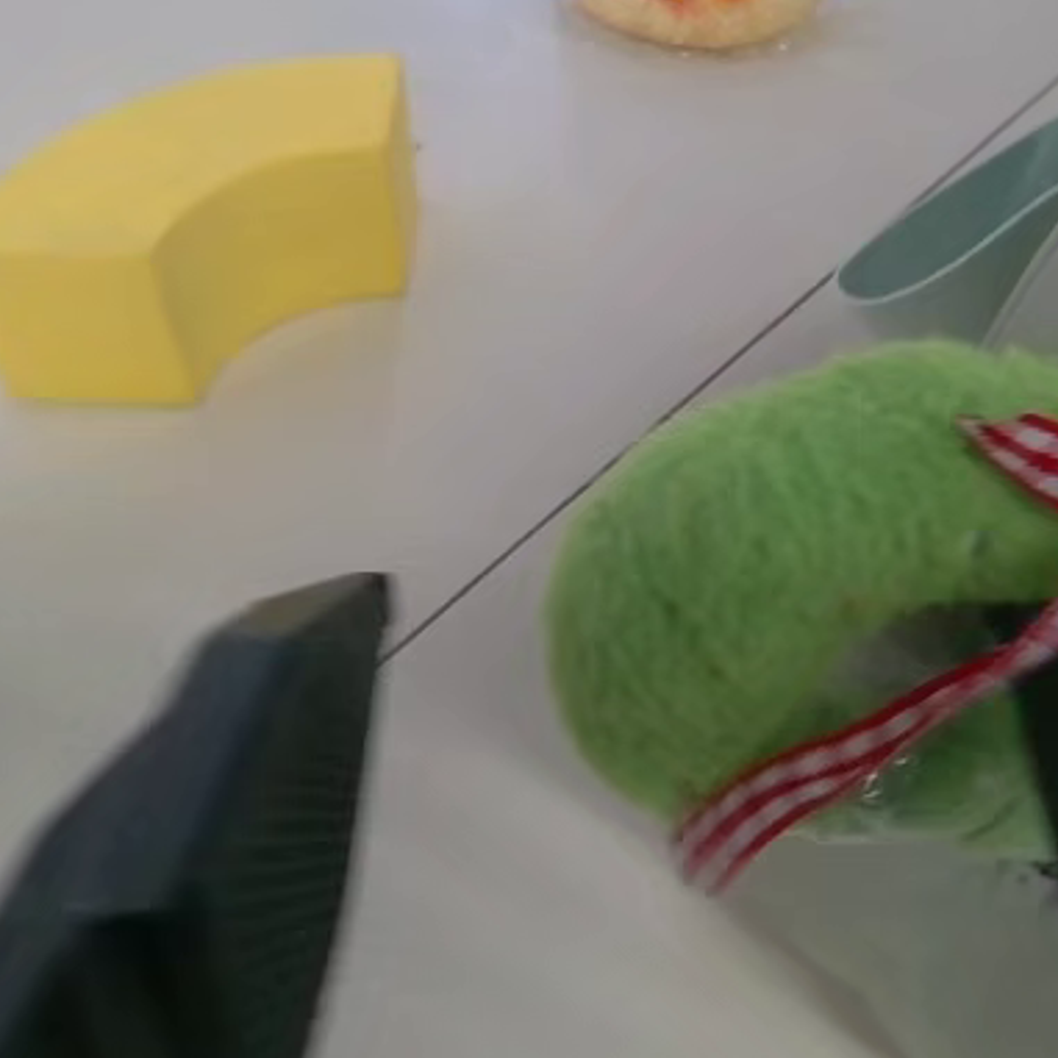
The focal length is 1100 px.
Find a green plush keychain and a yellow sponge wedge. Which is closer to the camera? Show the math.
Green plush keychain: at (790, 559), depth ≈ 8.6 cm
Yellow sponge wedge: at (240, 198), depth ≈ 26.6 cm
Comparison: 8.6 < 26.6
Answer: green plush keychain
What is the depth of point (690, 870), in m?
0.100
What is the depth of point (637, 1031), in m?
0.183
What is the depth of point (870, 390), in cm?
8.8
